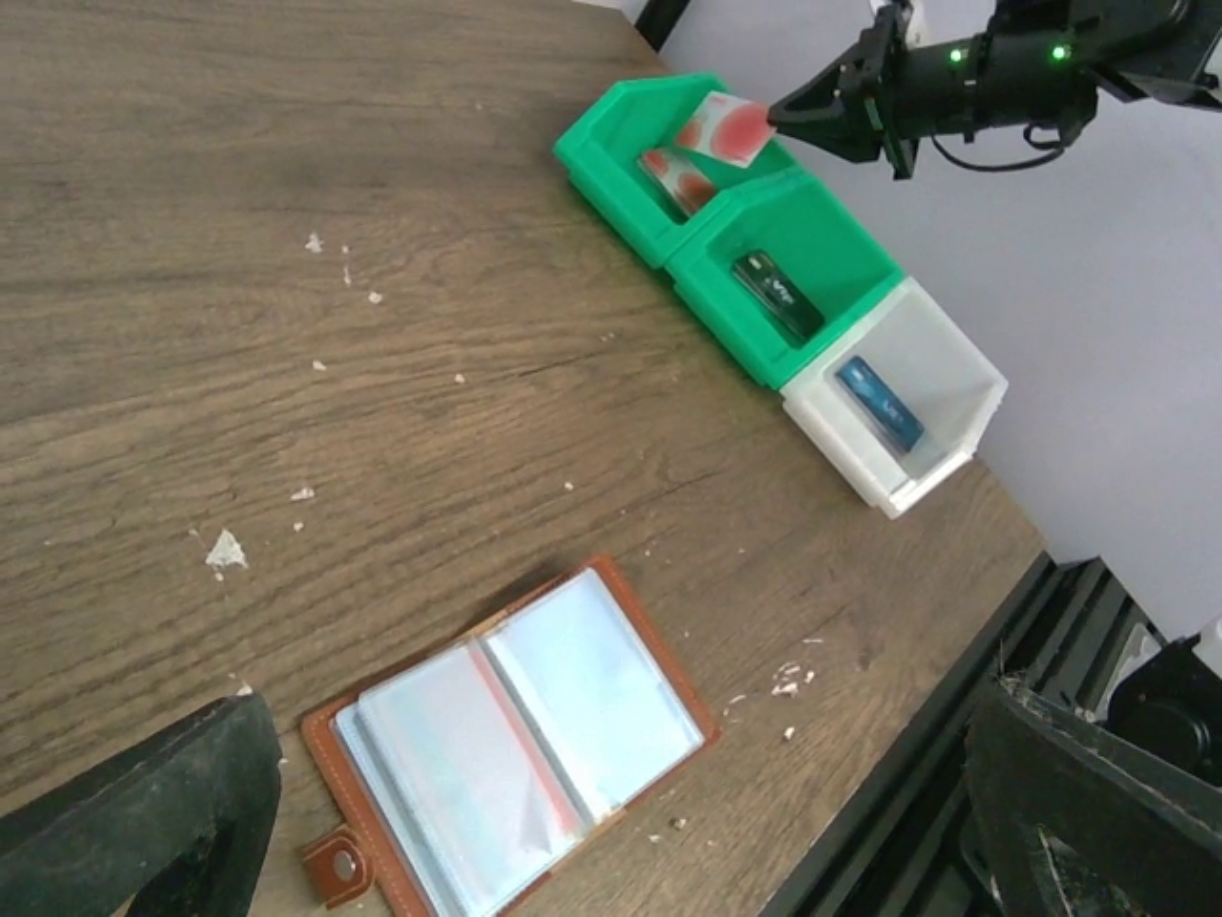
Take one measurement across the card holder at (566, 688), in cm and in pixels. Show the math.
True size ≈ 17.2 cm
Edge pixels: (307, 871), (672, 655)
Apparent size = √((672 - 307)² + (871 - 655)²) = 424 px
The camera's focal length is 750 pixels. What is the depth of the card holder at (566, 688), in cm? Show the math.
Depth = focal length · true size / apparent size = 750 · 17.2 / 424 = 30.4 cm
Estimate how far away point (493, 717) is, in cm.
31.2
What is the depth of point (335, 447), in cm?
35.6
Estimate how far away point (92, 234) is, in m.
0.351
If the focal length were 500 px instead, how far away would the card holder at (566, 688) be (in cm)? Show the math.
Depth = focal length · true size / apparent size = 500 · 17.2 / 424 = 20.3 cm
